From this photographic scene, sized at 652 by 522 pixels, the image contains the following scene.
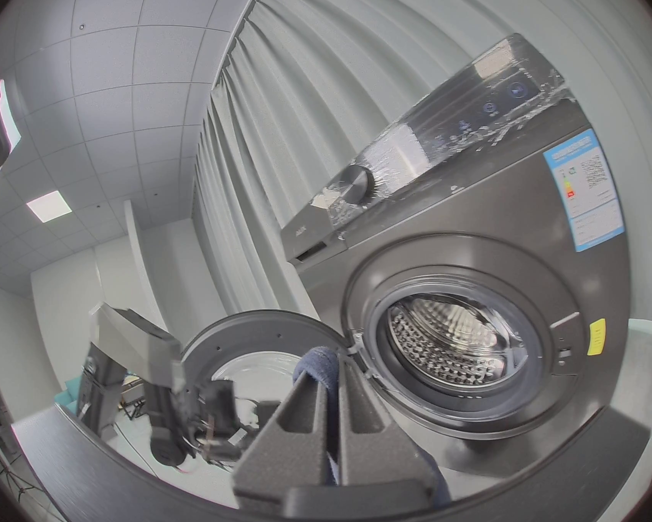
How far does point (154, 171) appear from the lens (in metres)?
2.186

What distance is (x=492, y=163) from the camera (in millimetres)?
157

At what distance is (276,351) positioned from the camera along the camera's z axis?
388 millimetres

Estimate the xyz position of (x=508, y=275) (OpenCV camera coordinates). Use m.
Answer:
(0.224, 0.021, 0.191)

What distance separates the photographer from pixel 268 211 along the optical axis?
4.615 ft

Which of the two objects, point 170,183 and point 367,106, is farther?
point 170,183

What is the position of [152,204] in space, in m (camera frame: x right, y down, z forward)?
(-3.114, -0.974, 2.796)

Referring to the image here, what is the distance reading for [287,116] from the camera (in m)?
1.019

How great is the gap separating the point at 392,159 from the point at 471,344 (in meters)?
0.588

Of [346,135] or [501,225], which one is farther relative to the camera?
[346,135]

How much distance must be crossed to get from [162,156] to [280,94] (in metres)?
2.244

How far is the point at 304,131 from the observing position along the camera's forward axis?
3.238ft

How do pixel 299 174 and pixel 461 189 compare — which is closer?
pixel 461 189

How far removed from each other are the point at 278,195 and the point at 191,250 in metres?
3.400

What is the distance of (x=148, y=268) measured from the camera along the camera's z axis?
3097 mm

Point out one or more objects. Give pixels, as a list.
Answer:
- cloth [319, 364]

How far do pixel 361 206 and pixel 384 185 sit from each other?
5.1 cm

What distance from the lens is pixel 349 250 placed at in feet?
1.161
